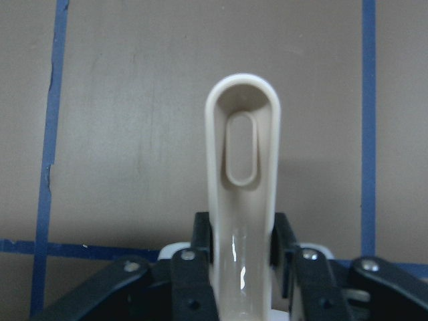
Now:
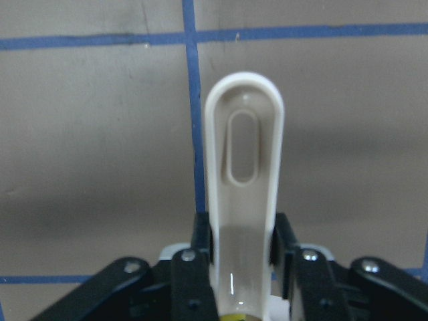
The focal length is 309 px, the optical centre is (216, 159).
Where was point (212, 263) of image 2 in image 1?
moved
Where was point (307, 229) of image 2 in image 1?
[180, 179]
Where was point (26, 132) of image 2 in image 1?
out of view
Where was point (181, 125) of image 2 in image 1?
[44, 43]
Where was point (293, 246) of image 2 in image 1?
on the gripper
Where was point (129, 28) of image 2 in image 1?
out of view
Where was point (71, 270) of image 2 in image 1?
out of view
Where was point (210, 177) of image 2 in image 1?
moved
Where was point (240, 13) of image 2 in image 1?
out of view
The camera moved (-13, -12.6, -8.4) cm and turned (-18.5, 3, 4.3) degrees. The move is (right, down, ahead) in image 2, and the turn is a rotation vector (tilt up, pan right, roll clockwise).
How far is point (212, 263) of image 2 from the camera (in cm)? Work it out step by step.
In image 1: it moved, so can't triangulate
Estimated depth ≈ 13.6 cm
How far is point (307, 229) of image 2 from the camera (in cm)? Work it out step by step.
In image 1: (180, 179)
Lens distortion: small
Without the rotation = (180, 179) rotated by (18.5, -3, -4.3) degrees = (160, 81)
Shift in y = 81 - 229 = -148 px
Pixels from centre = 81 - 159 = -78 px
Depth = (focal length · move down - pixels from centre · move ahead) / shift = (309 · (-12.6) - (-78) · (-8.4)) / (-148) = (-3893.4 - 655.2) / (-148) = -4548.6 / (-148) = 30.7 cm
